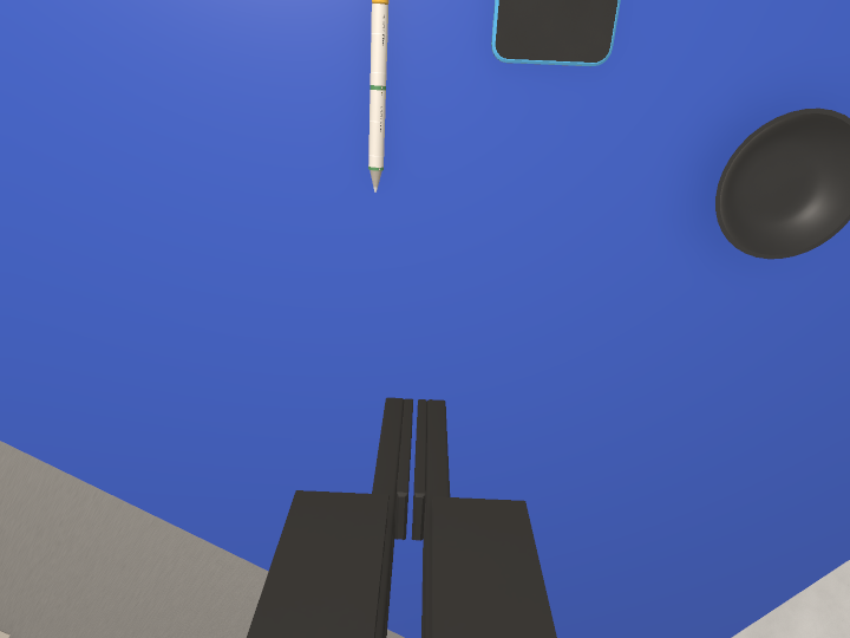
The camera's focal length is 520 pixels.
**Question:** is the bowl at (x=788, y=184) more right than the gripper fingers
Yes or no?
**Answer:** Yes

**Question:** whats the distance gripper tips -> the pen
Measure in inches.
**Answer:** 11.3

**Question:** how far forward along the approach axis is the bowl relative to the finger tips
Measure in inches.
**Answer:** 11.0

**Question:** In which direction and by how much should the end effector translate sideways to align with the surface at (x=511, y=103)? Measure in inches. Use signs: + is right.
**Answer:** 2.3

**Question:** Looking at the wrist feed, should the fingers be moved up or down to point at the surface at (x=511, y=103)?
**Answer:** up

